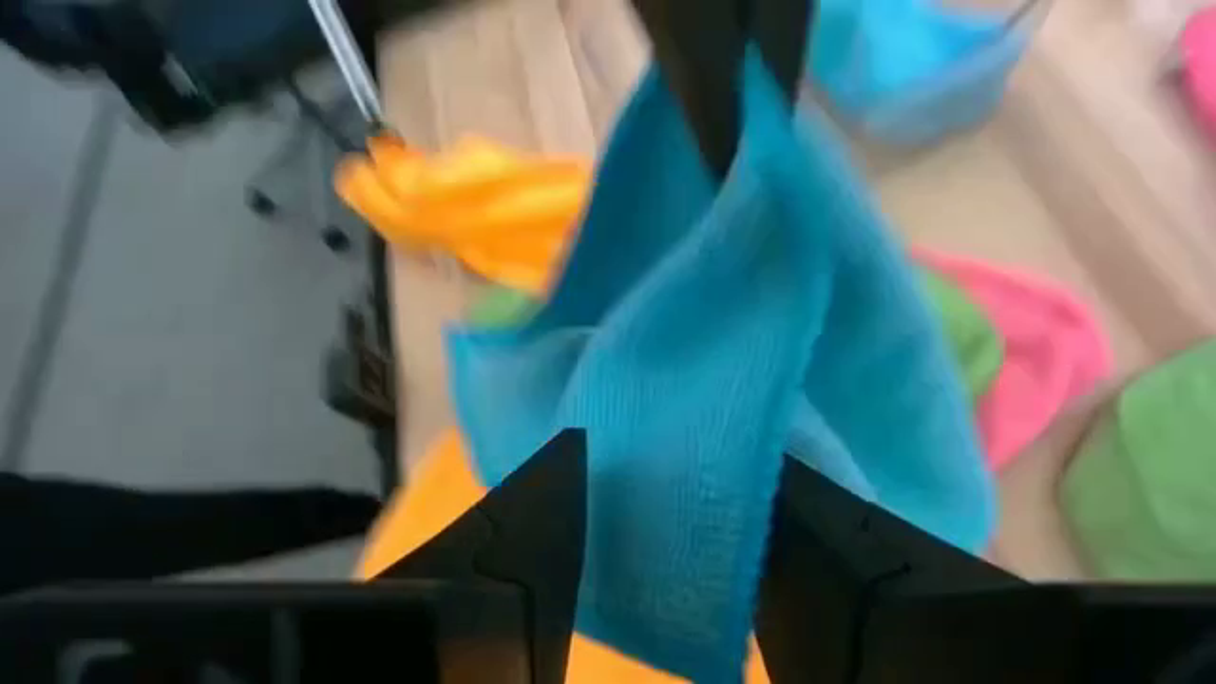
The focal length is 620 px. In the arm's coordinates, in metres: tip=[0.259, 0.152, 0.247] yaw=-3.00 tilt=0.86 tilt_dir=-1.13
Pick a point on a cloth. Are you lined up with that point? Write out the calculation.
Cloth: pixel (715, 380)
Spot straight below the gripper: (661, 451)
Gap right in the image ≈ 0.013 m
Gap up in the image ≈ 0.004 m
Image right, in the arm's axes = (cos(yaw), sin(yaw)) = (cos(-3.00), sin(-3.00)) = (-0.990, -0.141)
Image up, in the arm's axes = (-sin(yaw), cos(yaw)) = (0.141, -0.990)
Move = gap right × image right + gap up × image up = 0.013 × (-0.990, -0.141) + 0.004 × (0.141, -0.990) = (-0.012, -0.006) m
Target = tip + move = (0.259, 0.152) + (-0.012, -0.006) = (0.247, 0.146) m
Length of the move = √((-0.012)² + (-0.006)²) = 0.013 m
Lined up (within 0.02 m)? 0.013 < 0.02, so yes
